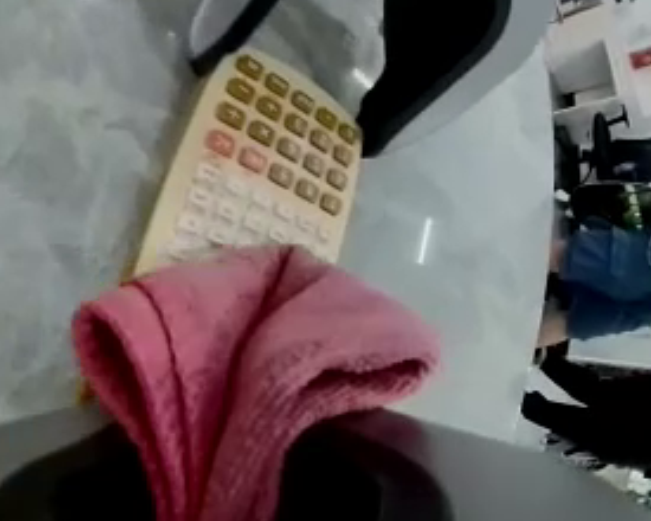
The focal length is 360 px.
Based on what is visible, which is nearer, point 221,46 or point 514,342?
point 221,46

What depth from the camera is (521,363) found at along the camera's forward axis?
33.1cm

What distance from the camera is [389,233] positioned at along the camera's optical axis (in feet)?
0.625

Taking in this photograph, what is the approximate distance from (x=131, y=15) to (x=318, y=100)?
0.259 ft

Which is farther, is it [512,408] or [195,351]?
[512,408]

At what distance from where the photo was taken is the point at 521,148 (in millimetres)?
325

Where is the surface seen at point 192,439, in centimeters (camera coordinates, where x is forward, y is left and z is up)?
(6.5, 2.4, -3.6)

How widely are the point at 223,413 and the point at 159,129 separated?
0.302ft

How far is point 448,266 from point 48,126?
224mm

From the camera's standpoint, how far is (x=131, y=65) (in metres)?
0.098

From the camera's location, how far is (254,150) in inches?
4.46

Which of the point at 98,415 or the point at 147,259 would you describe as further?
the point at 147,259

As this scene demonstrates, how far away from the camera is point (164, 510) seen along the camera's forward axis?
6.4 centimetres

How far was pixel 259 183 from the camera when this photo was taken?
0.379 feet

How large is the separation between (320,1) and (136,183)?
137 mm

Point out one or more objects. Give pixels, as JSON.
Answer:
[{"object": "cloth", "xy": [245, 356]}]

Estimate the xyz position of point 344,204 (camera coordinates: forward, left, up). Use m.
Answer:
(0.143, -0.008, 0.022)

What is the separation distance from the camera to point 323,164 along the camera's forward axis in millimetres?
134
